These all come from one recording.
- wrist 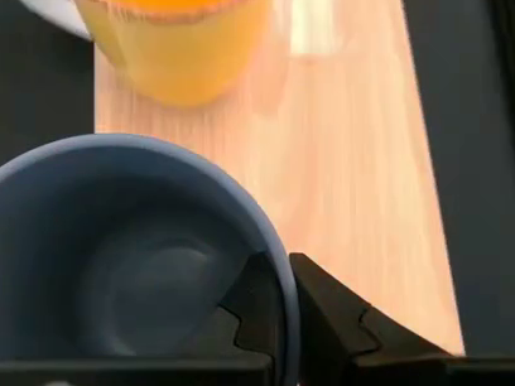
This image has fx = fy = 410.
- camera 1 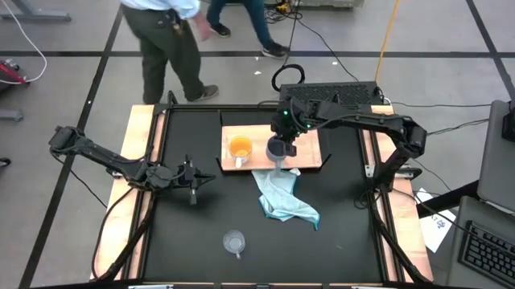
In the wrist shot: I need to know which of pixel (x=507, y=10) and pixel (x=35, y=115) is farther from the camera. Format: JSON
{"value": "pixel (x=507, y=10)"}
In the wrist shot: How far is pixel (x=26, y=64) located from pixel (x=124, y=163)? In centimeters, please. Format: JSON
{"value_cm": 22.9}
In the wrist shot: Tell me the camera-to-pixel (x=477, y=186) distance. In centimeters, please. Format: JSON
{"value_cm": 29.8}
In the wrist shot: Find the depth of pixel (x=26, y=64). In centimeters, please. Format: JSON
{"value_cm": 27.5}
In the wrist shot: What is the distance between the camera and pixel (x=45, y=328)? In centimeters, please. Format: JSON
{"value_cm": 12.1}
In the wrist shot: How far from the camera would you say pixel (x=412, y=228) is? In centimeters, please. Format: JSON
{"value_cm": 23.7}
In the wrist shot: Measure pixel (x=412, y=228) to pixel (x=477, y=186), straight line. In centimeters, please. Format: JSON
{"value_cm": 9.6}
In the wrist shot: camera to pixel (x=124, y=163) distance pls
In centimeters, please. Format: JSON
{"value_cm": 10.2}
